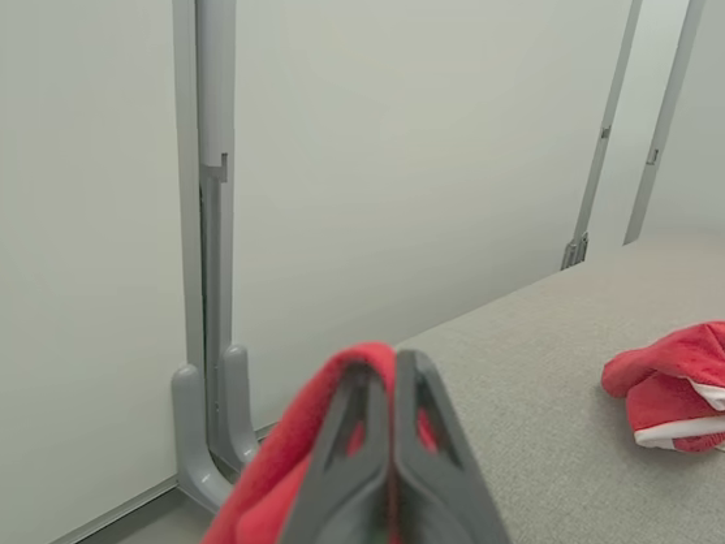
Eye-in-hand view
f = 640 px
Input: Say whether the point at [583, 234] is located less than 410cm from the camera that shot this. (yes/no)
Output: Yes
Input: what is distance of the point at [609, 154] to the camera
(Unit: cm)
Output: 153.7cm
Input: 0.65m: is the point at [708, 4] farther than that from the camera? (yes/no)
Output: Yes
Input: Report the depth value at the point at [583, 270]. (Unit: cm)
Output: 100.2cm
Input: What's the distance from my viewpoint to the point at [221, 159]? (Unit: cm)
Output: 77.4cm
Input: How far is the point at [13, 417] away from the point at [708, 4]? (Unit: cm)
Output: 142.2cm
